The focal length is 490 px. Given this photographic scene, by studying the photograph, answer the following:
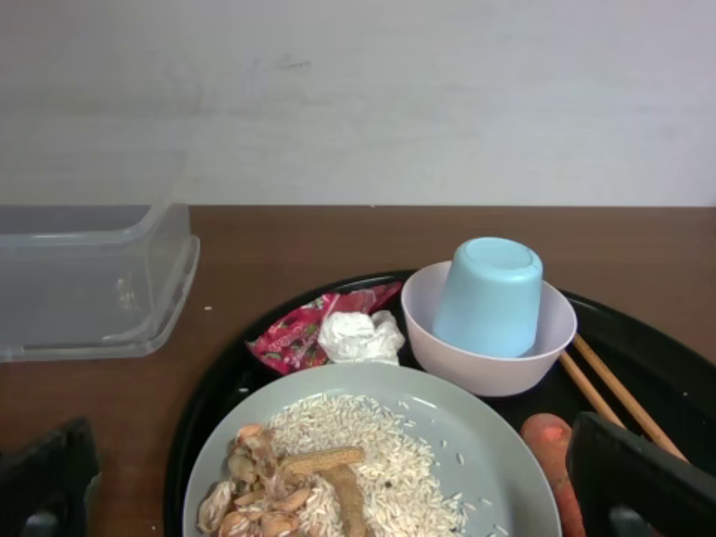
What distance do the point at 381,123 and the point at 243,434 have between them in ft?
1.342

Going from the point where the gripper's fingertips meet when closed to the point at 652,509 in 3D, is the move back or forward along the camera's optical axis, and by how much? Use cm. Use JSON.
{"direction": "back", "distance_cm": 2.2}

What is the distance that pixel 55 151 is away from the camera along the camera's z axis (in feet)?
1.886

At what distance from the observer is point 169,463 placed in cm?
27.7

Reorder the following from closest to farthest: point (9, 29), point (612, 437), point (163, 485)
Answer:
point (612, 437)
point (163, 485)
point (9, 29)

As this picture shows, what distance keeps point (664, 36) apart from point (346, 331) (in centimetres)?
49.6

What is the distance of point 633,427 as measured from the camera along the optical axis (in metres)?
0.314

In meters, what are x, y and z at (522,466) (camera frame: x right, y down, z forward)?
(0.091, 0.110, 0.272)

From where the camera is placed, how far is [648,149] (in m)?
0.605

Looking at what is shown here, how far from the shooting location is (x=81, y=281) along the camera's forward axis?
338 mm

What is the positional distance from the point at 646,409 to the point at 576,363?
0.176ft

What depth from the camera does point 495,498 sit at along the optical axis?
26.7cm

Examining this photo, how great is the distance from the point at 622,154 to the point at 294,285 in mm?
441

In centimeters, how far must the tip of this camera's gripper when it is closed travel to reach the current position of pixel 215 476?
20.2

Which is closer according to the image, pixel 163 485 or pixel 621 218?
pixel 163 485

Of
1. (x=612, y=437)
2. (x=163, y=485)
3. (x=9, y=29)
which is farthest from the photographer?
(x=9, y=29)

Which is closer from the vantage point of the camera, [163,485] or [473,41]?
[163,485]

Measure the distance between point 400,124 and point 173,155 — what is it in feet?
0.910

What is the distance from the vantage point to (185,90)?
545mm

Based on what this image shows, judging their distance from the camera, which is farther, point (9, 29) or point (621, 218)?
point (621, 218)

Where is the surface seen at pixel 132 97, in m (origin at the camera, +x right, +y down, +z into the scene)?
(-0.262, -0.198, 0.547)

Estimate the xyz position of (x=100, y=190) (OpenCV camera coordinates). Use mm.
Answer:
(-328, -100, 601)

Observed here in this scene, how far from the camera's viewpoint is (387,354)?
34.6 cm

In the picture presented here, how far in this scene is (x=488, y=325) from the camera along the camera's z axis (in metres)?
0.327

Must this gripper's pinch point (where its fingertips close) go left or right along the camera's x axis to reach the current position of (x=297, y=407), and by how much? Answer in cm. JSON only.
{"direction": "left", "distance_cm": 3.4}

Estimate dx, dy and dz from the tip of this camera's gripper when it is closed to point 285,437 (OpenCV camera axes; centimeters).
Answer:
(-3.8, 6.7, 19.2)

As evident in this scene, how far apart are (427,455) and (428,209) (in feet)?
1.253
